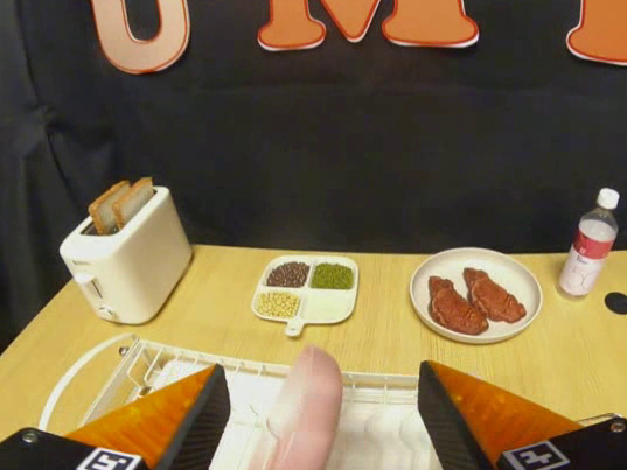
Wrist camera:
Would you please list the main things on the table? Toaster with bread, divided dish, plate of meat, bottle, white wire rack
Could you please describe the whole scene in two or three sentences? A light wooden table stands in front of a black cloth backdrop with large orange letters on it. On the table are a white toaster holding bread, a divided dish with beans or grains, a round plate with two pieces of brown meat, and a bottle with a white cap. In the foreground, a blurry pink object and a white wire rack appear between two orange and black gripper fingers.
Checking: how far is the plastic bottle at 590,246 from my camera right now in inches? 15.9 inches.
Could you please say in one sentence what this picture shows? It shows a wooden table with a toaster, a divided dish, a plate of meat and a bottle, seen past the orange and black fingers of a gripper.
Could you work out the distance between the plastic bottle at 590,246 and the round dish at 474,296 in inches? 7.0 inches.
